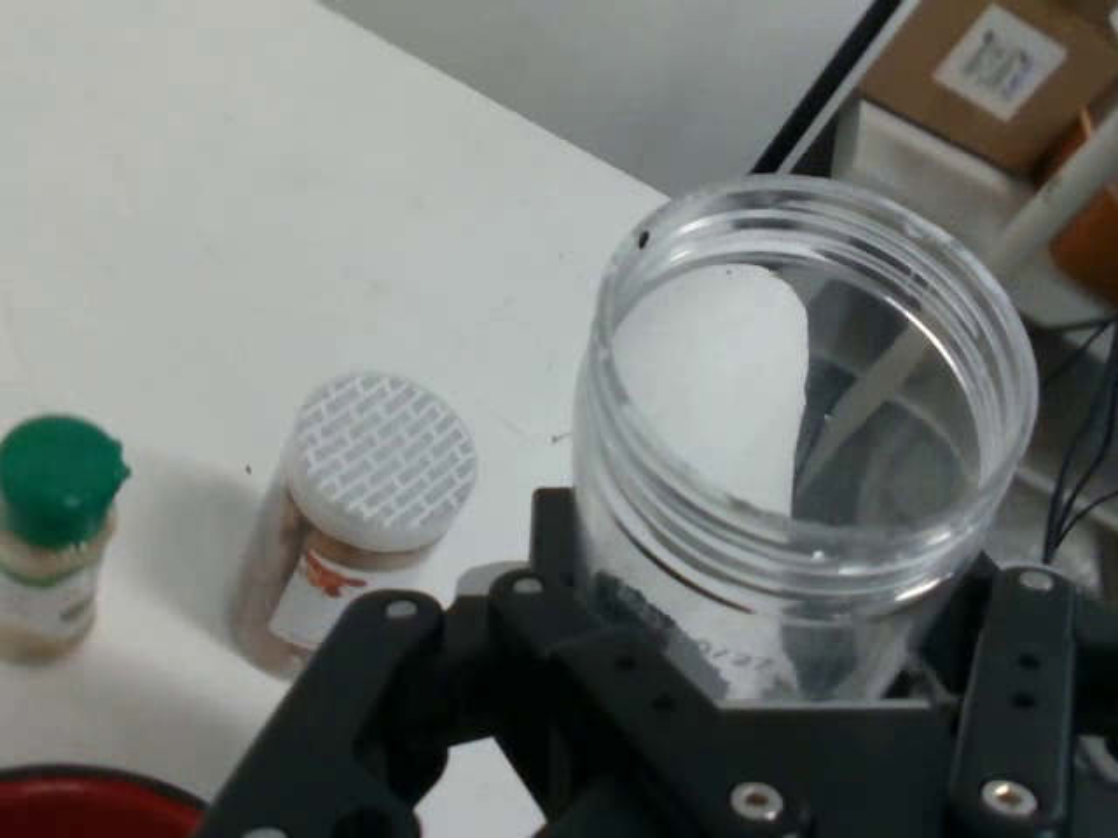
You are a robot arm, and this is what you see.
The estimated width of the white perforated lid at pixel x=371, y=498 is 2.4 inches.
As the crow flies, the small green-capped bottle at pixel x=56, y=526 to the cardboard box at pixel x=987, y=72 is 42.6 inches.
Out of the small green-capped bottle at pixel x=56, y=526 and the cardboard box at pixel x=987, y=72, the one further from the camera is the cardboard box.
